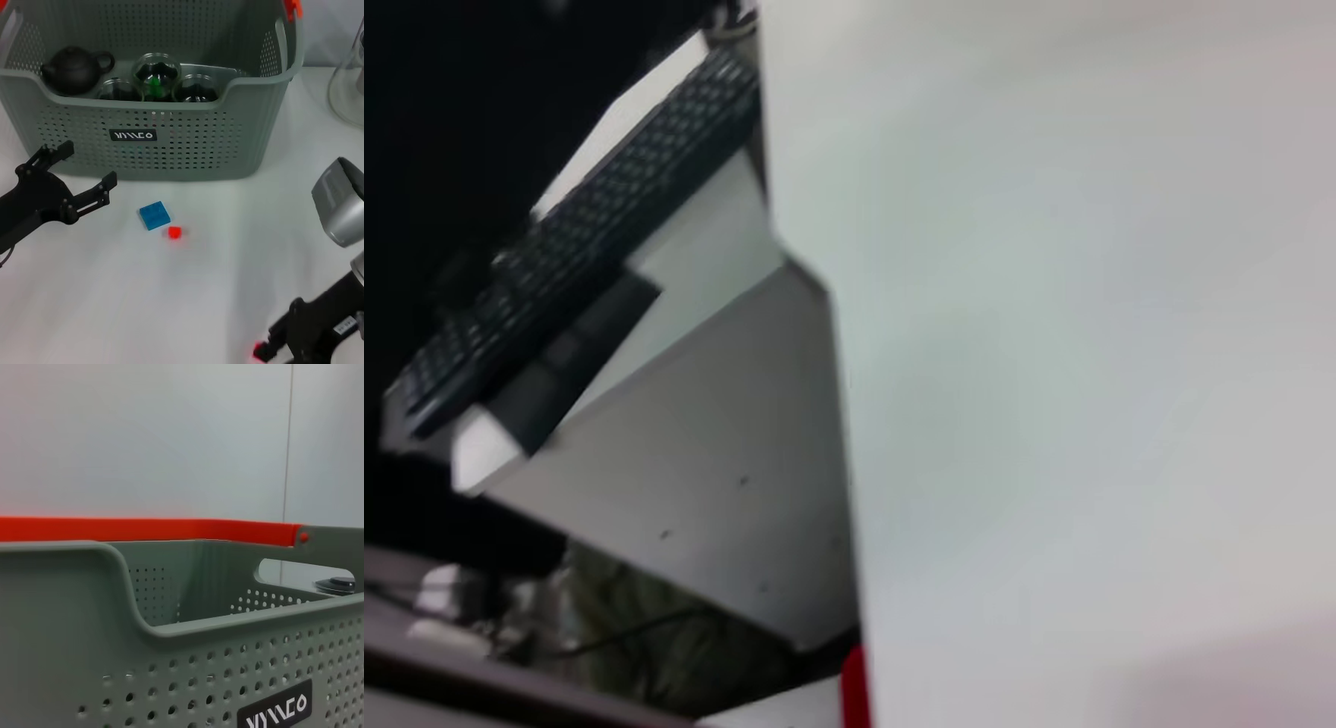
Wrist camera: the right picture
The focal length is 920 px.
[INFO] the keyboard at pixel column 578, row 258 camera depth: 81.5 centimeters
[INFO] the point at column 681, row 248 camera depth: 78.5 centimeters
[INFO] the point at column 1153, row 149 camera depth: 29.3 centimeters
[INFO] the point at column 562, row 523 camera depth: 82.8 centimeters
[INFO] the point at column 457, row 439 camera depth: 82.4 centimeters
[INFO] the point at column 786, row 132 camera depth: 40.7 centimeters
